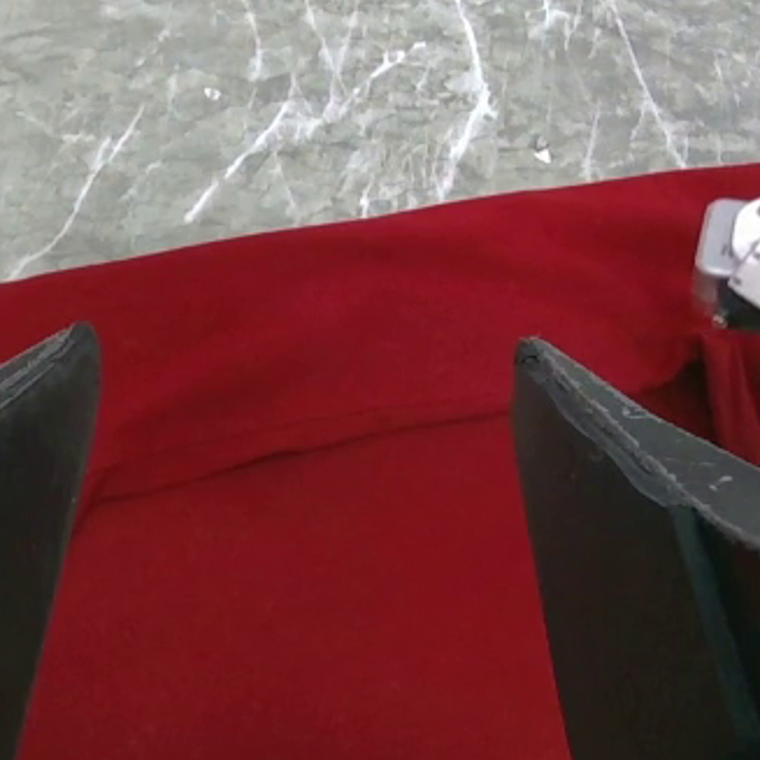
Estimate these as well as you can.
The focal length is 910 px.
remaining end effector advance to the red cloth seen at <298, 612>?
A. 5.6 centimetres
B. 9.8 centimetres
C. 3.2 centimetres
C.
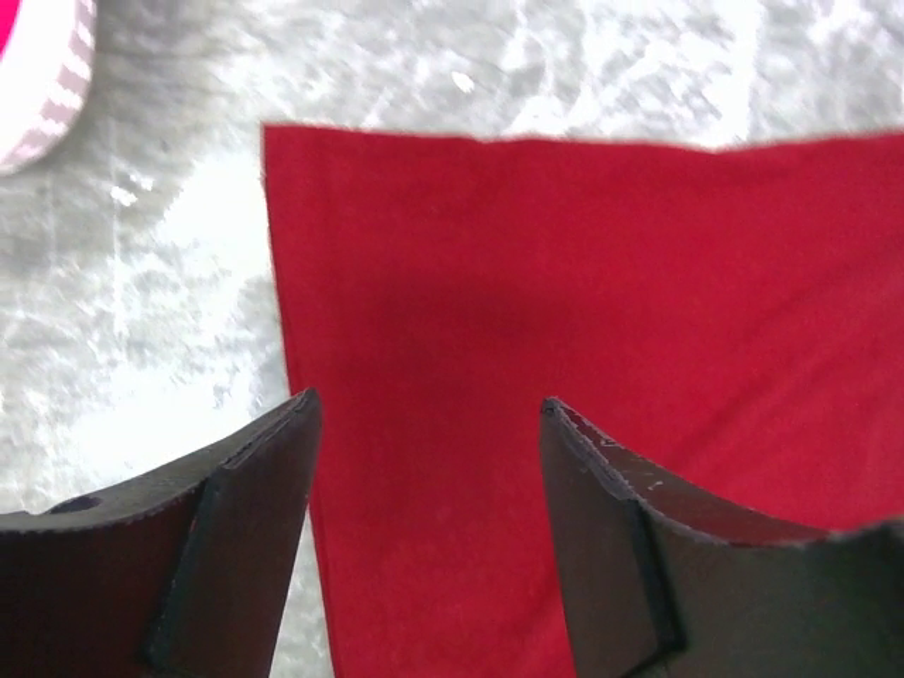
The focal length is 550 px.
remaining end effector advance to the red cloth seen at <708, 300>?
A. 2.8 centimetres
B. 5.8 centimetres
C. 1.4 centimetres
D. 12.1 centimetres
D.
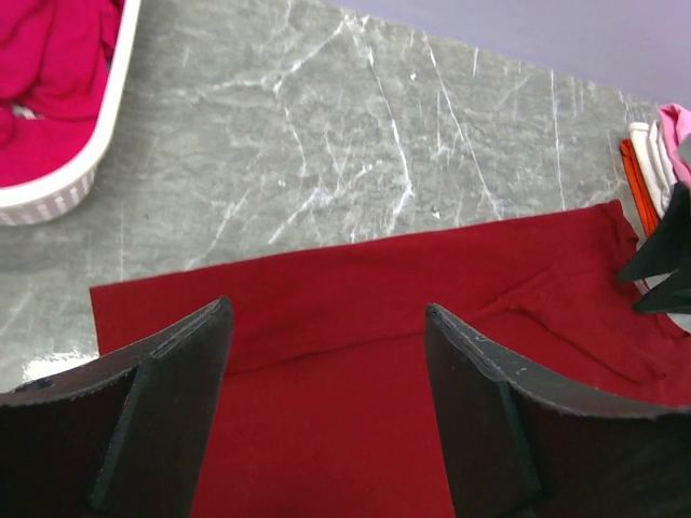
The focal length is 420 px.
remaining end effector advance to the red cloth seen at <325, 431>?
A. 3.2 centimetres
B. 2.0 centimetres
A.
